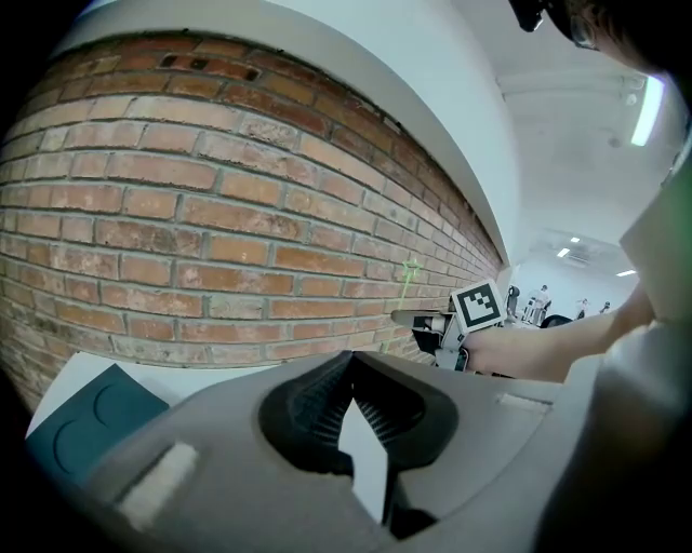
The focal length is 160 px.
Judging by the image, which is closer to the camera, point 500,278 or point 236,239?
point 236,239

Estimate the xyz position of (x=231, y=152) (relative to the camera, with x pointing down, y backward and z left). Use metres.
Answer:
(-0.214, -0.210, 0.202)

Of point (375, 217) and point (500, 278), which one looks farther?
point (500, 278)

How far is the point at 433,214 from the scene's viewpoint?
557 millimetres

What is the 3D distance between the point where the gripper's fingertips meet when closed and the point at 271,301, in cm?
27.6

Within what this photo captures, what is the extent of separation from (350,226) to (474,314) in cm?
31.0

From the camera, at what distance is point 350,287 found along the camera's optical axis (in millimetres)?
435

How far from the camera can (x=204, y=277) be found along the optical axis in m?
0.243

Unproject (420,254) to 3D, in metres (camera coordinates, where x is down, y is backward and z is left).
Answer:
(-0.076, -0.573, -0.269)

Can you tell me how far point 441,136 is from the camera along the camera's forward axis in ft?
1.038

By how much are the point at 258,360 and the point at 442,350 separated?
0.394 metres

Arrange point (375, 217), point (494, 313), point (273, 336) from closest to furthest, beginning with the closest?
point (494, 313)
point (273, 336)
point (375, 217)

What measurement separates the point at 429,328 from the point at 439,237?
0.526 m

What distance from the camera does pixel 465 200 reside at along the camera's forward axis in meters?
0.690

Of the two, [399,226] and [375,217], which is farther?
[399,226]

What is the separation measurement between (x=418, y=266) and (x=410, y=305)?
0.526 ft

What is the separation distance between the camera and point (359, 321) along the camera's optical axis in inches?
19.21

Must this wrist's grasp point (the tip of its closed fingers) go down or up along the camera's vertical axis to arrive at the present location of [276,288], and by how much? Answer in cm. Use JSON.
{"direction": "up", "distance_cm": 2.4}

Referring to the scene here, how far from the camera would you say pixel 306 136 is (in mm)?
268

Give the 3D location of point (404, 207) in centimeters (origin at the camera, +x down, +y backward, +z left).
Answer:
(-20.7, -46.8, -17.8)

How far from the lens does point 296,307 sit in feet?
1.191

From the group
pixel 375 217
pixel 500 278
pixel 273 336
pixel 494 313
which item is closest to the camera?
pixel 494 313

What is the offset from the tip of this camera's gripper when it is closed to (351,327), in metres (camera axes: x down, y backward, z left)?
(0.107, -0.368, -0.006)

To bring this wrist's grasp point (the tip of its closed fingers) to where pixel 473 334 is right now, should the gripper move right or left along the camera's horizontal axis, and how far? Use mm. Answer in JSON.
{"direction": "right", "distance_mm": 176}

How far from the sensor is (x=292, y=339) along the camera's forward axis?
1.242 feet

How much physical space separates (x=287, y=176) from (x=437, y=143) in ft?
1.361

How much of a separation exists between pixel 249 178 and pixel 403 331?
723mm
